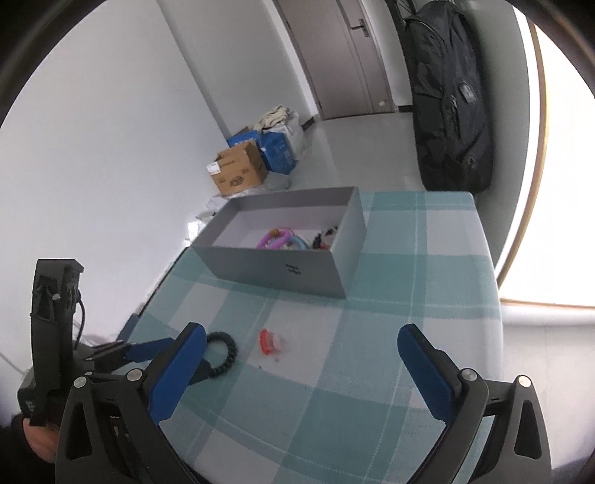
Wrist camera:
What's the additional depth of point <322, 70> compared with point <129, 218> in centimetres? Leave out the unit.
93.6
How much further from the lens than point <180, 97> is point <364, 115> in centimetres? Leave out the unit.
110.0
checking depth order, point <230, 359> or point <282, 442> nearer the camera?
point <282, 442>
